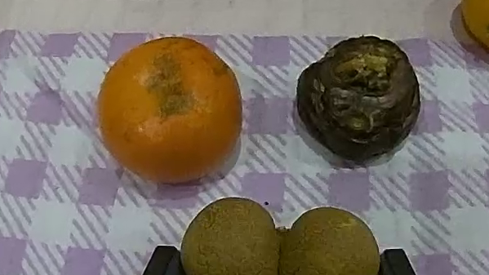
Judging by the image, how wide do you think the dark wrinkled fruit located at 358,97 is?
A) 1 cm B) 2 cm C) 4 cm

C

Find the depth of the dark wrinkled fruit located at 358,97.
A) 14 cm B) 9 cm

A

